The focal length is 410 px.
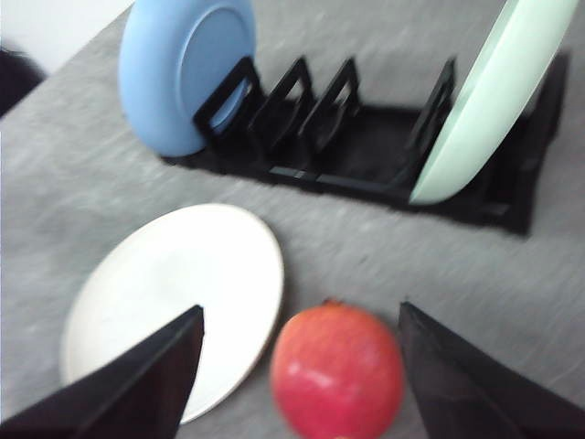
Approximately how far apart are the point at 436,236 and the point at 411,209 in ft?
0.098

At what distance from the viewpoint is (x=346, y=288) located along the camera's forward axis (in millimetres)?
323

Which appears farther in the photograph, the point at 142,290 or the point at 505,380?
the point at 142,290

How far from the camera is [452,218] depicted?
32.2 cm

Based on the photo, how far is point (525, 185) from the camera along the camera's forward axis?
0.258m

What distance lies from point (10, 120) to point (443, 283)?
31.42 inches

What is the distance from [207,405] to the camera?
0.281 metres

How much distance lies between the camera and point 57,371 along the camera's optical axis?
0.370 m

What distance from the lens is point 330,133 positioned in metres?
0.394

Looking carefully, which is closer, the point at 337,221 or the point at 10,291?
the point at 337,221

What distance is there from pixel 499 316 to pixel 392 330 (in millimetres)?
70

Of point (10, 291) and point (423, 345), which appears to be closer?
point (423, 345)

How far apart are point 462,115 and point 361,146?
8.09 inches

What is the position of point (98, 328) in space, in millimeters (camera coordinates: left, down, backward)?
(181, 99, -372)

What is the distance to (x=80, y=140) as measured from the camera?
2.005 ft

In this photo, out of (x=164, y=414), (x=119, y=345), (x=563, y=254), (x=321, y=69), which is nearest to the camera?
(x=164, y=414)

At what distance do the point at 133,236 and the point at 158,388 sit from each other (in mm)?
339

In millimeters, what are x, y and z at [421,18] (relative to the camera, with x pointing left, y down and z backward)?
(-150, -246, -513)

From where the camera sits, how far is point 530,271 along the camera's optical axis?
284 mm

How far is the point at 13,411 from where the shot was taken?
1.184ft

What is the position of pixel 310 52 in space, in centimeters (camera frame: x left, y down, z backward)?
(-1.3, -21.9, -54.8)

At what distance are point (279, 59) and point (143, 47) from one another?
10.57 inches

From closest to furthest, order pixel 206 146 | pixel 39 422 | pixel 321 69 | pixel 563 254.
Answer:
pixel 39 422 < pixel 563 254 < pixel 206 146 < pixel 321 69
